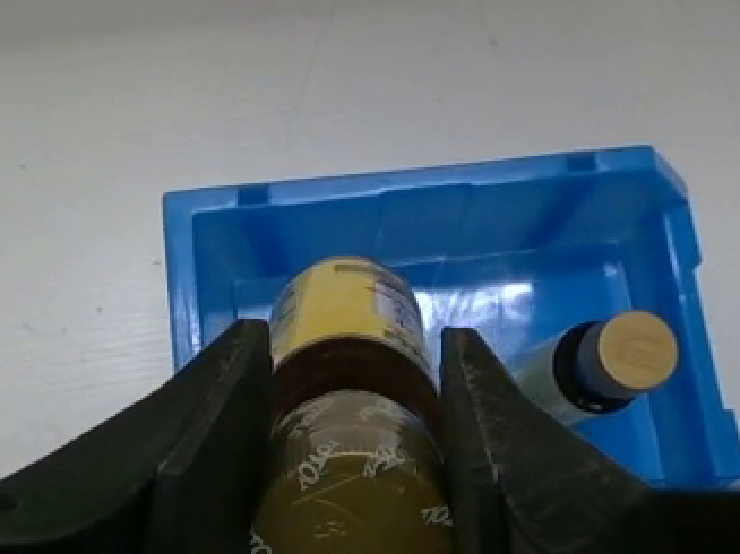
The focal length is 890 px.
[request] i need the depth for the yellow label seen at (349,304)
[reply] Depth: 15.0cm.
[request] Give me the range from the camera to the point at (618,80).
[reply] 49.3cm from the camera.
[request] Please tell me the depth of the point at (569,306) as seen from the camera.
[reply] Roughly 45.9cm.
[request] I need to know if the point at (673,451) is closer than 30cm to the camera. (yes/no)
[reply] no
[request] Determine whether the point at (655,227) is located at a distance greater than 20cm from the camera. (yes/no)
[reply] yes
